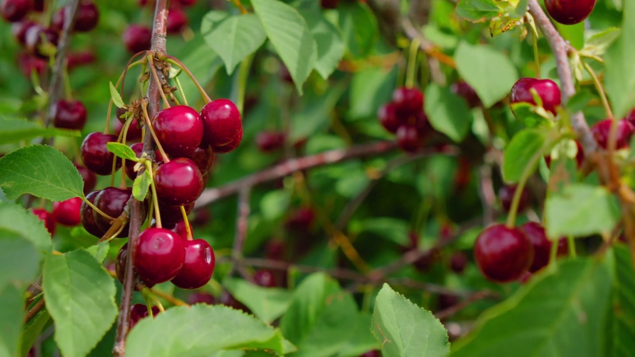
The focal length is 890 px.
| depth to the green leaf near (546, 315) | 26.4 cm. |
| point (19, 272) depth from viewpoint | 27.3 cm. |
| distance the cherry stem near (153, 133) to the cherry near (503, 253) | 13.4 cm. |
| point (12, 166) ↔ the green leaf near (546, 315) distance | 21.4 cm. |
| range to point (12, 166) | 35.1 cm. |
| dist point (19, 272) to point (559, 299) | 16.4 cm. |
